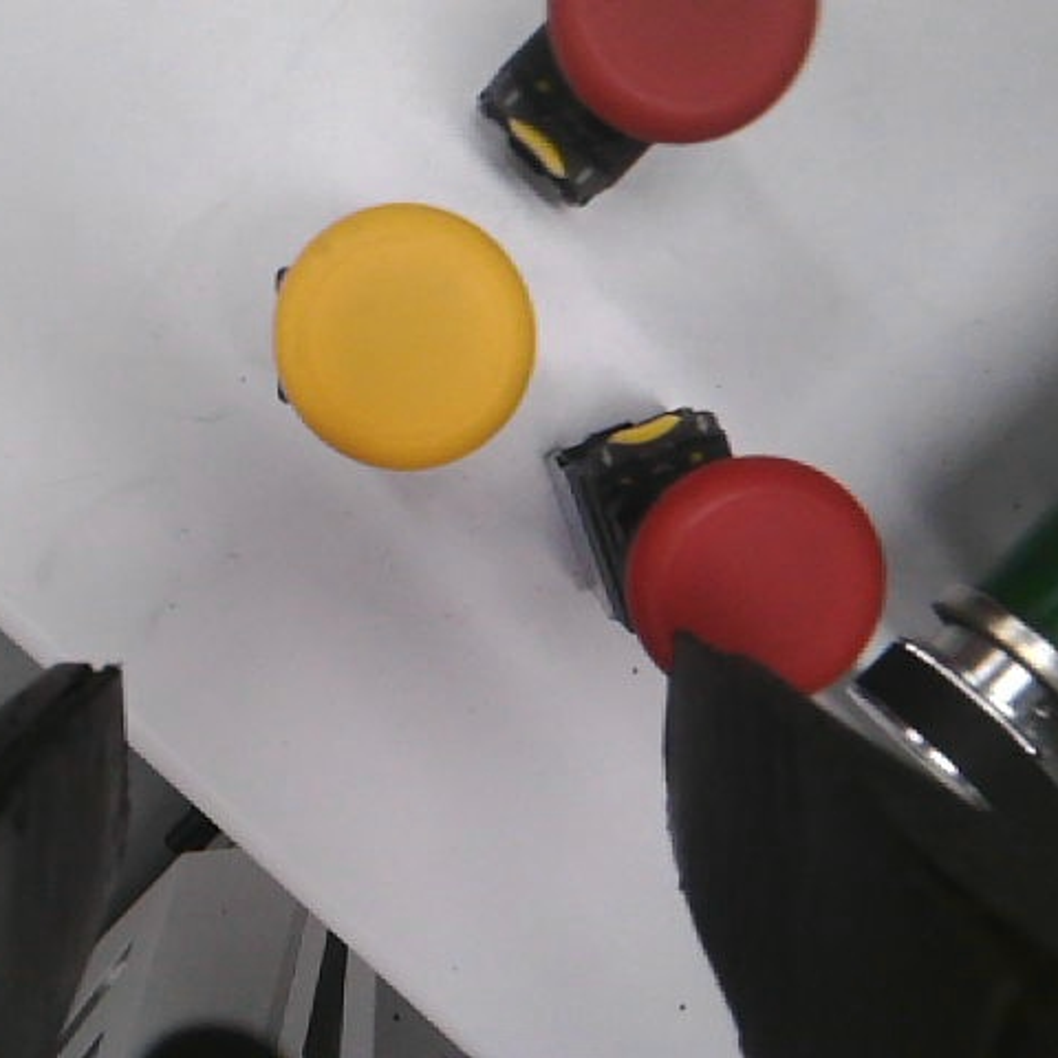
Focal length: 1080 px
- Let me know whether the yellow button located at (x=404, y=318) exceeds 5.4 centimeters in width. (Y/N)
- N
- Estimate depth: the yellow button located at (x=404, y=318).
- The camera is separated from the yellow button located at (x=404, y=318) by 15 centimeters.
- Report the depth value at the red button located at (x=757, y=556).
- Seen from the camera, the red button located at (x=757, y=556) lies at a depth of 16 centimeters.
